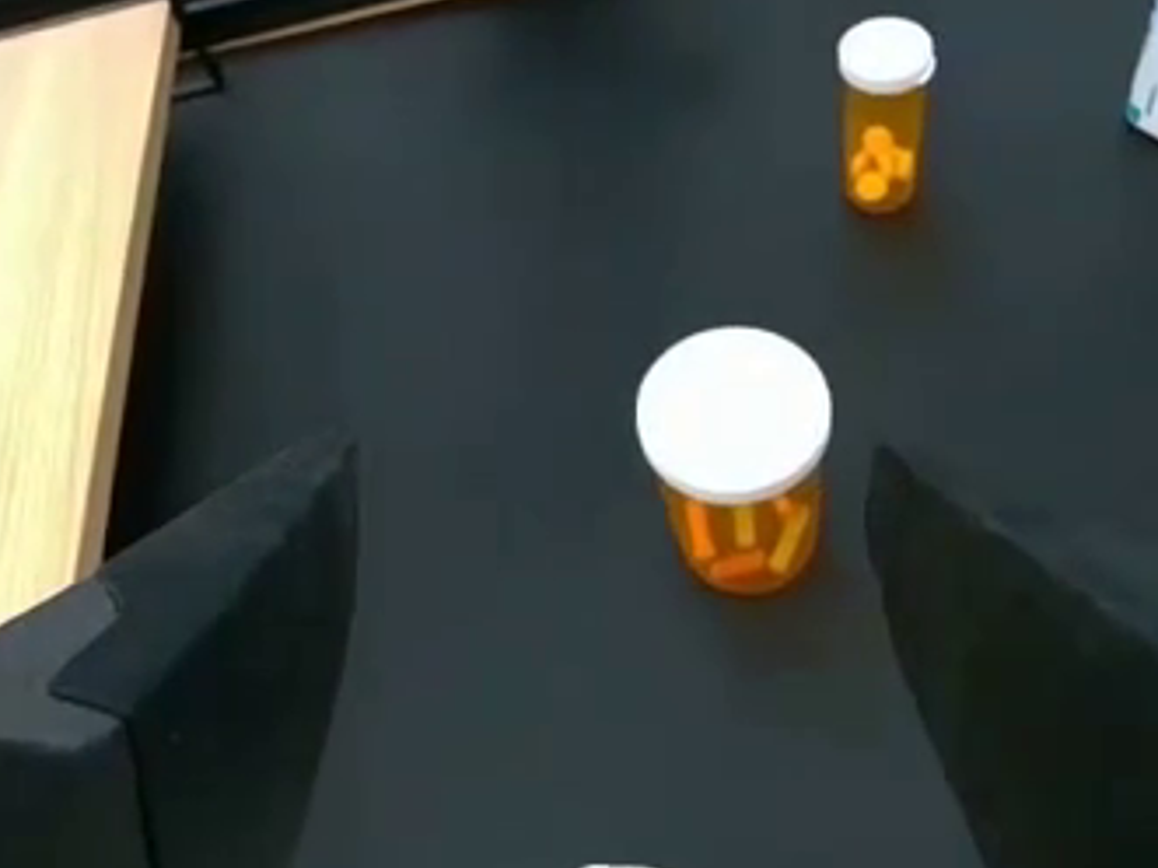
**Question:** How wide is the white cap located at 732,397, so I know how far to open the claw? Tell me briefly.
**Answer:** Just about 1.7 inches.

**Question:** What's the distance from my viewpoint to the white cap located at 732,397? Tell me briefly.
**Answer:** The depth is 10.5 inches.

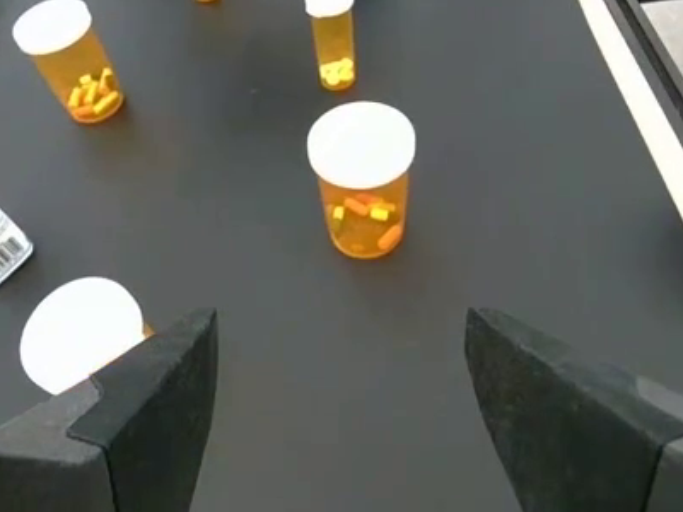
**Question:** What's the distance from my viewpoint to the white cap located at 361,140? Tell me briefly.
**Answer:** The depth is 9.3 inches.

